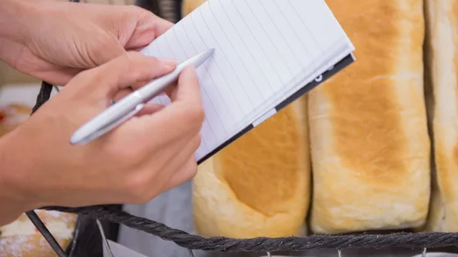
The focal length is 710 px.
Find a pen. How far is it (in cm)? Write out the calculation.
Pixel: (132, 102)
Edges: (71, 142), (213, 48)
Apparent size = √((213 - 71)² + (142 - 48)²) = 170 px
True size ≈ 11.8 cm
Distance from the camera = focal length · true size / apparent size = 710 · 11.8 / 170 = 49.3 cm
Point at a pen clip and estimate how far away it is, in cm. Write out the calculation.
Pixel: (112, 125)
Edges: (75, 143), (144, 106)
Apparent size = √((144 - 75)² + (143 - 106)²) = 78 px
True size ≈ 5.3 cm
Distance from the camera = focal length · true size / apparent size = 710 · 5.3 / 78 = 48.2 cm
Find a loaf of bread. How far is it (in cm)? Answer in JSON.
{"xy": [375, 86], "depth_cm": 73.9}
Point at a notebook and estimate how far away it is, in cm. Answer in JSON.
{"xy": [257, 47], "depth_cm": 55.9}
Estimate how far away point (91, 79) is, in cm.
51.4
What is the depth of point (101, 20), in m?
0.64
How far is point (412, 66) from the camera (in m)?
0.75
